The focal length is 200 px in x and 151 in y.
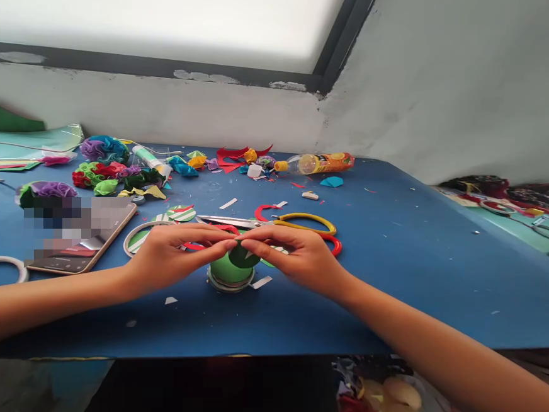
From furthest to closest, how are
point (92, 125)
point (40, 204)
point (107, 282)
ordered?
1. point (92, 125)
2. point (40, 204)
3. point (107, 282)

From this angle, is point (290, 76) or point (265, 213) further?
point (290, 76)

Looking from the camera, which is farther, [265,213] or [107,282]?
[265,213]

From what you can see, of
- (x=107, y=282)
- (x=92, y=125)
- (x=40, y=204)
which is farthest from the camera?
(x=92, y=125)

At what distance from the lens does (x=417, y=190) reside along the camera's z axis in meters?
0.597

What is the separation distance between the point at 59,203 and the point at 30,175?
136 millimetres

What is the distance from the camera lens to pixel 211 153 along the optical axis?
0.635 metres

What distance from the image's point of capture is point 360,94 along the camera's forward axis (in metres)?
0.583

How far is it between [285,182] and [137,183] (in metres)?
0.318

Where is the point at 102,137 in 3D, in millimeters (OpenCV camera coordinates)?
(-335, -180, 325)

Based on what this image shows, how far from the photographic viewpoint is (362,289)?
204 millimetres

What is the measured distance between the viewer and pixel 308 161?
50.2 cm

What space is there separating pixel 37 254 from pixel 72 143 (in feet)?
1.530

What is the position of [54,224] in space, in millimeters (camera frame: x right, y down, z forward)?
(-353, 40, 245)

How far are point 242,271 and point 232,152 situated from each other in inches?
17.54

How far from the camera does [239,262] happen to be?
8.43 inches

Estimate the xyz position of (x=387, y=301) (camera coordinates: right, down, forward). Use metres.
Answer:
(0.098, 0.114, 0.209)

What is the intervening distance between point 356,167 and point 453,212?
0.246 m

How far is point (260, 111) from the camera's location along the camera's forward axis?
22.21 inches

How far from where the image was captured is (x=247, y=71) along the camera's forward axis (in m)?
0.469

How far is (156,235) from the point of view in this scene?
158 millimetres

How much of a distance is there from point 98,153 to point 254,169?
32.4 centimetres

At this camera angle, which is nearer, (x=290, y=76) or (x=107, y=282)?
(x=107, y=282)
